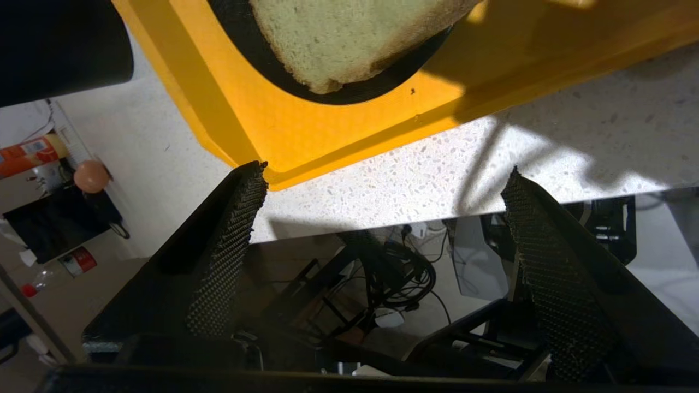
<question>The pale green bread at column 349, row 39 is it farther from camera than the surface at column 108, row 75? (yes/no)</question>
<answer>no</answer>
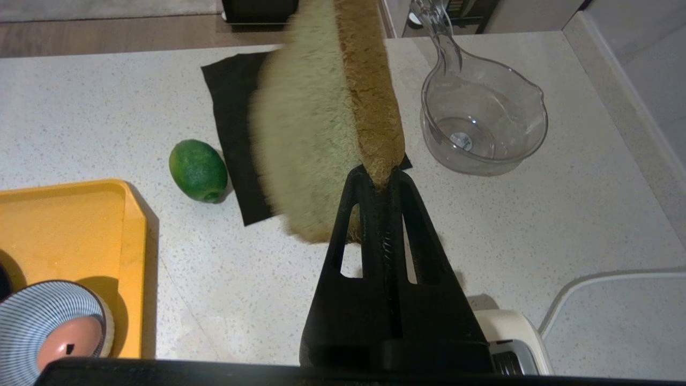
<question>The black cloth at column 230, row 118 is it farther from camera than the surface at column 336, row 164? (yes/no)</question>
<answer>yes</answer>
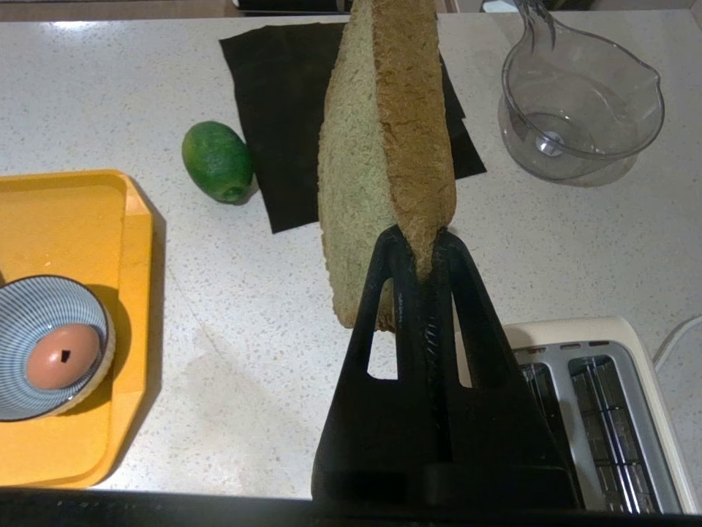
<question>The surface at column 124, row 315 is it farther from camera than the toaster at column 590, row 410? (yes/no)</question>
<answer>yes</answer>
